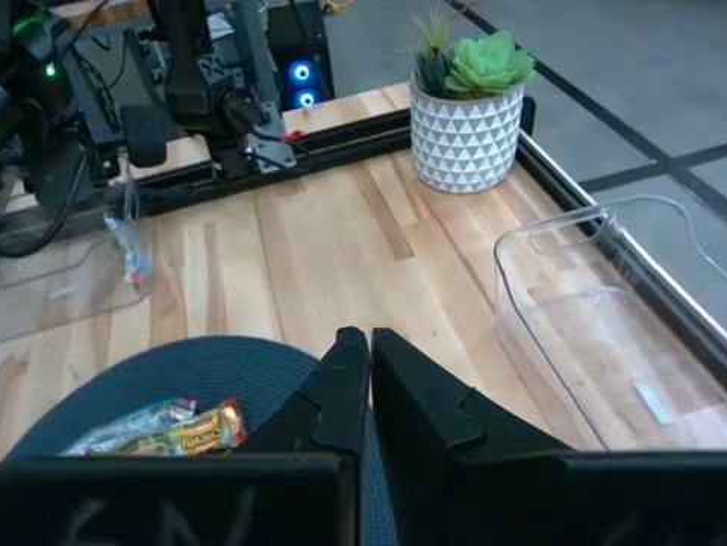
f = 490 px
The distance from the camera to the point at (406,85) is 82.6cm.
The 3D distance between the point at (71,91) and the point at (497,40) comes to 44.1cm.
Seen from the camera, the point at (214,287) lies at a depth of 56.4cm.
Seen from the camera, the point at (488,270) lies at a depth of 54.3cm.
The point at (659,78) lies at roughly 236.9cm from the camera.
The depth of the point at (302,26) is 201.8cm.
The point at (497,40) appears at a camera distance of 55.8cm.
